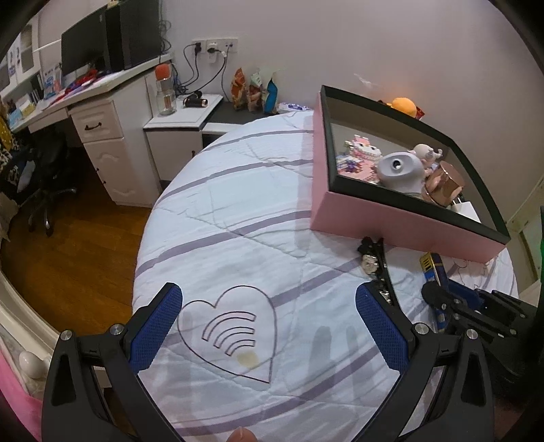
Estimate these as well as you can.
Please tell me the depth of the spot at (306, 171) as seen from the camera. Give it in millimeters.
Approx. 220 millimeters.

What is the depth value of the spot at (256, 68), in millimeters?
Approx. 875 millimeters.

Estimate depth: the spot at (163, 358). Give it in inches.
Approx. 4.0 inches.

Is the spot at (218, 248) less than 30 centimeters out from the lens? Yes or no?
Yes.

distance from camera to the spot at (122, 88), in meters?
Approx. 0.557 meters.

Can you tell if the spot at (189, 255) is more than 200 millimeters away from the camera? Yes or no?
No.

